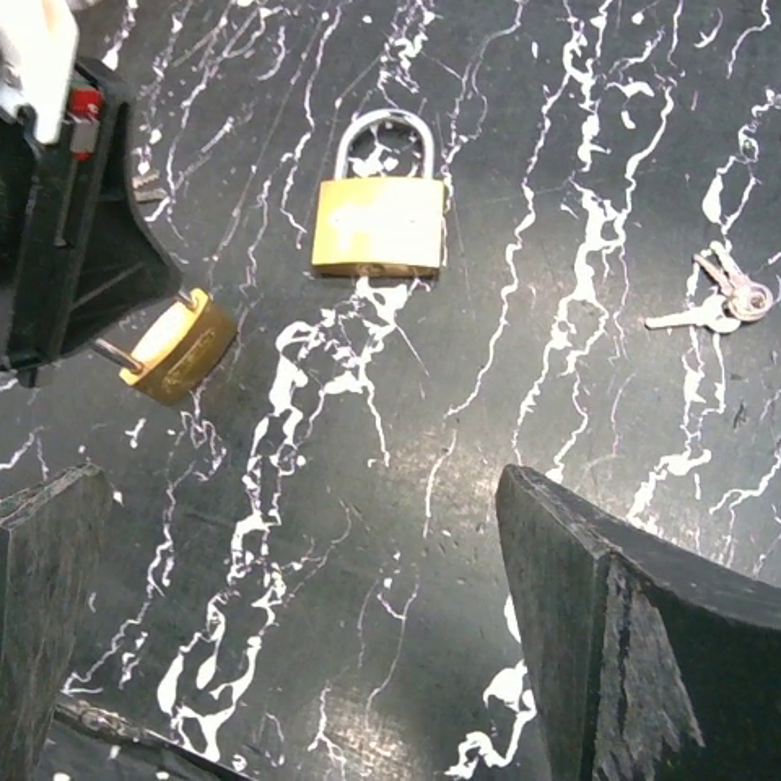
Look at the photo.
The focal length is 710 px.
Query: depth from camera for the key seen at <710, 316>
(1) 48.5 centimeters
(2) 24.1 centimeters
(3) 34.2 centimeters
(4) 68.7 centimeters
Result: (3)
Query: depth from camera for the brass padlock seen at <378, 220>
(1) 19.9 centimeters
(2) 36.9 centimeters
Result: (2)
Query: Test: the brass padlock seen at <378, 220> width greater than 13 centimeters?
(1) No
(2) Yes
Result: (1)
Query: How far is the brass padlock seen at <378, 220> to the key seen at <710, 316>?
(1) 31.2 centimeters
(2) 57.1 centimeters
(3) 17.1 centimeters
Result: (3)
